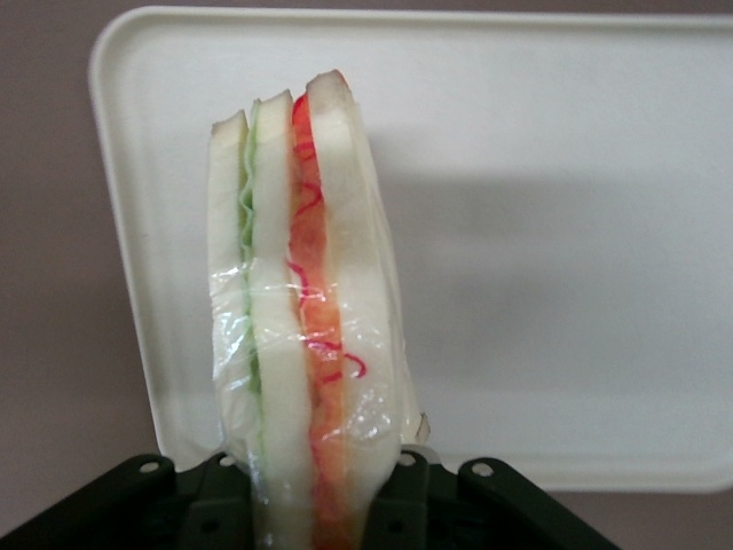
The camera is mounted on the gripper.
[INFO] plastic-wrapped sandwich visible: YES
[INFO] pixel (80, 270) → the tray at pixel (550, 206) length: 259 millimeters
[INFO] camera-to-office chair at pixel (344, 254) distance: office chair not visible
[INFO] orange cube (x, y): no orange cube in this image
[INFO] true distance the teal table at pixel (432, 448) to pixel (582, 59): can't see any teal table
